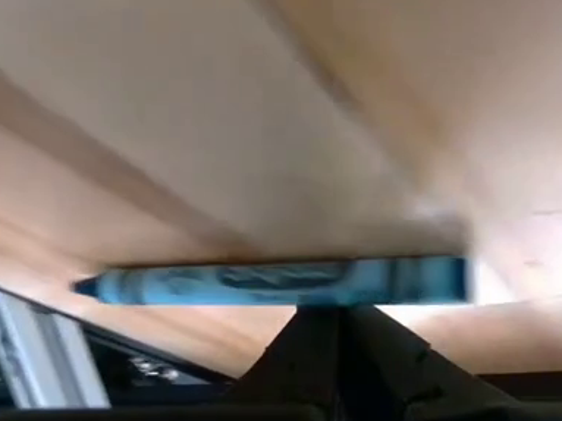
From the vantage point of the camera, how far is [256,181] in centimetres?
7.5

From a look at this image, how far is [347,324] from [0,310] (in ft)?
0.413

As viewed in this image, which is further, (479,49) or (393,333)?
(393,333)

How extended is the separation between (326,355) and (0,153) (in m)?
0.063

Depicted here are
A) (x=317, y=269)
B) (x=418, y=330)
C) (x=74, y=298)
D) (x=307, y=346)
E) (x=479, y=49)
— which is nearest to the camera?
(x=479, y=49)

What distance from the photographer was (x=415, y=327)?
0.400 feet

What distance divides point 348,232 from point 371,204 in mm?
11

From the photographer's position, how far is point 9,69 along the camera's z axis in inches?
2.49

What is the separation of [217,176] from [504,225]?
0.046 metres

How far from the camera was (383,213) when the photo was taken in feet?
0.255

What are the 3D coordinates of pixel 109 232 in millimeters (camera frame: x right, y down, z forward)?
(-36, 5, 101)

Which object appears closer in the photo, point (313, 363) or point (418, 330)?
point (313, 363)

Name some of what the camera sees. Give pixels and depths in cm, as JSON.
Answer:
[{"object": "wooden table", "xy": [521, 123], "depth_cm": 5.6}, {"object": "blue-green crayon", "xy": [279, 280], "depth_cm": 9.8}]

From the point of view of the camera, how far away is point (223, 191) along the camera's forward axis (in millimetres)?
80

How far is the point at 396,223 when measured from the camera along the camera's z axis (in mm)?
80

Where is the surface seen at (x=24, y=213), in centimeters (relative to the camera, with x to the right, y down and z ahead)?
(-5.3, 0.1, 9.9)

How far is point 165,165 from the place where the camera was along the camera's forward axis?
76mm

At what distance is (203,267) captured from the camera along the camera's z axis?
0.350 feet
